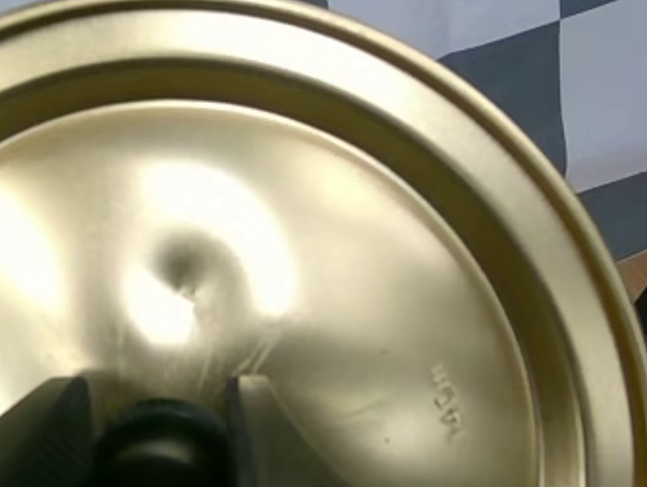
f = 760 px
(1) Estimate the camera's range to the lid at (383, 335).
Solution: About 15.7 cm
(2) What distance separates the spot at (454, 109) from the camera?
Solution: About 15.3 cm
(3) in the picture how much farther away the spot at (646, 271) is than the spot at (153, 12)
Solution: About 51.5 cm
(4) At what distance from the camera does the spot at (364, 161) appear?
Solution: About 15.8 cm
(5) Estimate the camera's range to the spot at (364, 72).
Solution: About 15.2 cm
(6) distance from camera to the spot at (503, 151)?
Solution: About 15.3 cm
(7) How far is the spot at (505, 242) from where the picture was taken?
Solution: About 15.5 cm
(8) What's the 3D distance the spot at (153, 12) to the lid at (383, 335)?
Solution: About 8.1 cm
